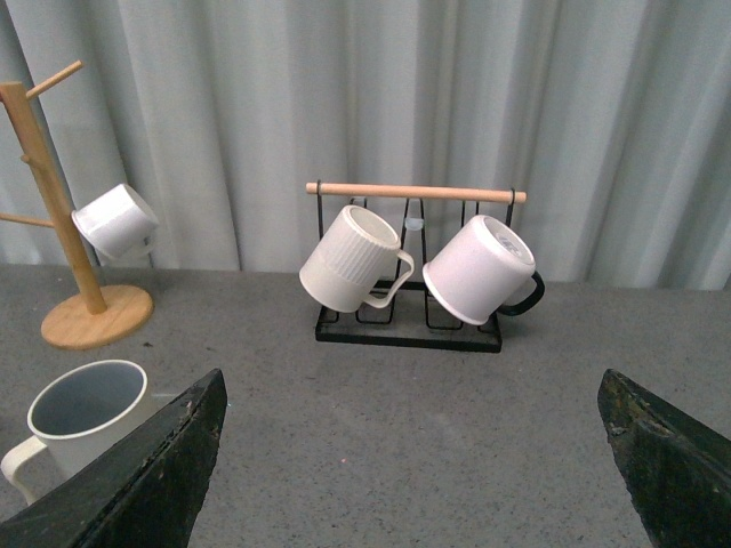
Input: Please say distance from gripper finger tip until the cup near (340,273). Report lengths in metres.
Output: I'd put it at 0.387 m.
